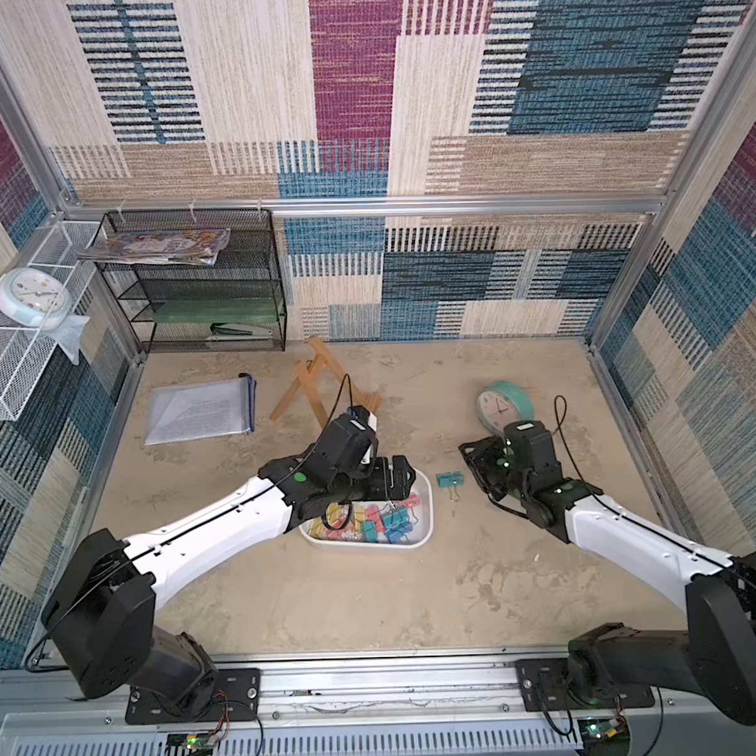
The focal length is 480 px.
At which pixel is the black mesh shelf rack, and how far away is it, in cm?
(235, 302), 112.2 cm
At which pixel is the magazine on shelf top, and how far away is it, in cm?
(143, 246), 88.4 cm
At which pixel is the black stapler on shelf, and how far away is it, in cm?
(221, 329), 112.8 cm
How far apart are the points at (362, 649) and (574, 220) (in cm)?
93.2
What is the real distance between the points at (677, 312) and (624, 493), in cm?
37.6
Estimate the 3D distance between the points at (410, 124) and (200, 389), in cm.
71.8
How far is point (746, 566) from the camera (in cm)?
45.4
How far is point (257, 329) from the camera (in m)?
1.104
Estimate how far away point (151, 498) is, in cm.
96.7
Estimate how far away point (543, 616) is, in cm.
82.4
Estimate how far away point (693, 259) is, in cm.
91.3
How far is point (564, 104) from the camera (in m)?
0.827
